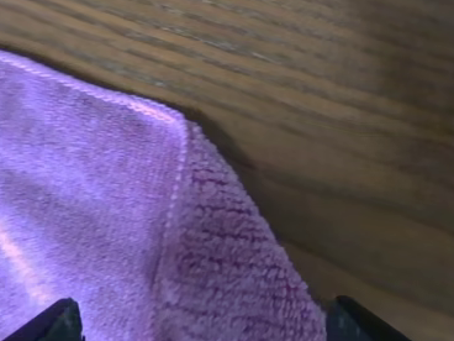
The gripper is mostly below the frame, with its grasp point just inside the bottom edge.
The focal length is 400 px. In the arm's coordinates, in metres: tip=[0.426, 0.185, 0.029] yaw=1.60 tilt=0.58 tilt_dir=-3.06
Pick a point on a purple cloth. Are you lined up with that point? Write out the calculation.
Purple cloth: pixel (17, 189)
Going straight down, the gripper lands at: (202, 306)
Error right in the picture ≈ -0.063 m
Error up in the picture ≈ 0.038 m
Picture right, in the arm's axes = (cos(yaw), sin(yaw)) = (cos(1.60), sin(1.60)) = (-0.029, 1.000)
Picture up, in the arm's axes = (-sin(yaw), cos(yaw)) = (-1.000, -0.029)
Move = error right × picture right + error up × picture up = -0.063 × (-0.029, 1.000) + 0.038 × (-1.000, -0.029) = (-0.036, -0.064) m
Goal = tip + move = (0.426, 0.185) + (-0.036, -0.064) = (0.390, 0.121) m
Length of the move = √((-0.036)² + (-0.064)²) = 0.073 m
Lined up (within 0.02 m)? 0.073 ≥ 0.02, so no
